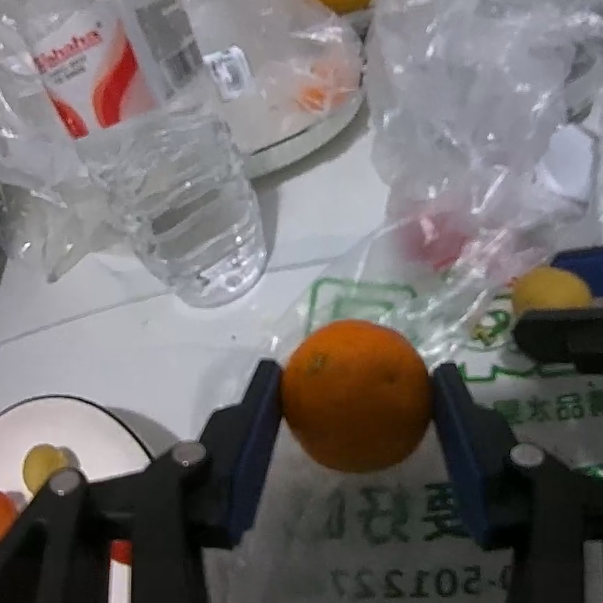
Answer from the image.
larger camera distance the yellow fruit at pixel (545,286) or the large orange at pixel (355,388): The yellow fruit.
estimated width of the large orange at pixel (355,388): 38 mm.
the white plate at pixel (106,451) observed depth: 141 mm.
